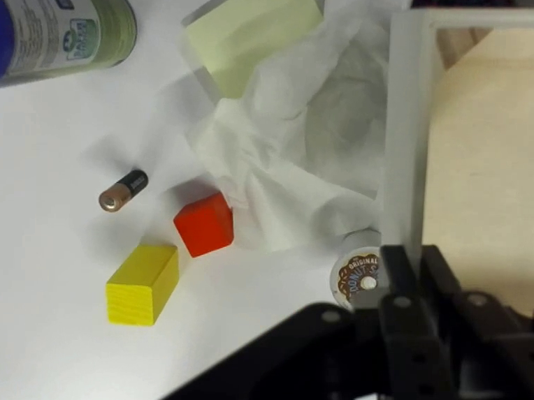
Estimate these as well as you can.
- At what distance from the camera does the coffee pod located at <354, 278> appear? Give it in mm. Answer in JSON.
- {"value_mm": 316}
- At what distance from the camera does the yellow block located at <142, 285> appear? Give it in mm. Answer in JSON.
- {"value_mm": 302}
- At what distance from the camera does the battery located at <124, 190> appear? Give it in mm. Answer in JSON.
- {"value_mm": 303}
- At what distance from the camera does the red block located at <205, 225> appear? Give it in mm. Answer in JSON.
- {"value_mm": 320}
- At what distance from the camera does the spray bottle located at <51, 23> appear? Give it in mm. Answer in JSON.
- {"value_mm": 212}
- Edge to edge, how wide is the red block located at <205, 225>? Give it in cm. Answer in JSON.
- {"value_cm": 3.5}
